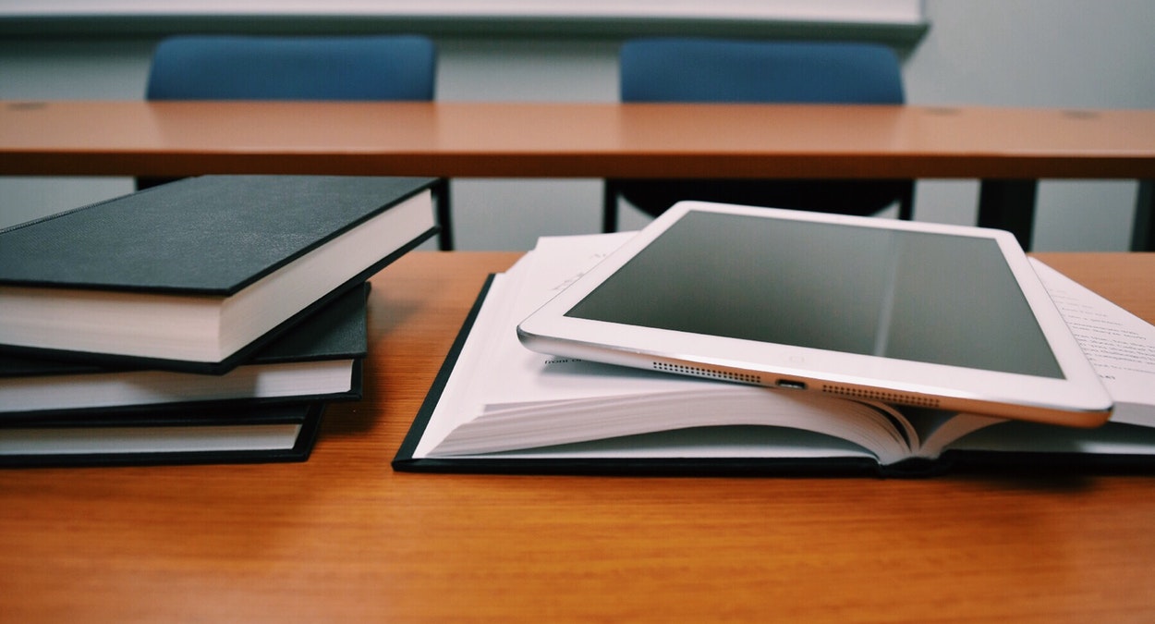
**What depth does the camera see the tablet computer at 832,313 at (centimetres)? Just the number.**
29.0

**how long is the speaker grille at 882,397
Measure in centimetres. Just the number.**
3.3

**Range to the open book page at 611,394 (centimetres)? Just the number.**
26.5

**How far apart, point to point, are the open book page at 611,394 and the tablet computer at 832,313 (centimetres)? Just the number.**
8.1

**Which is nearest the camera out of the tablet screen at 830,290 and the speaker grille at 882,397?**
speaker grille

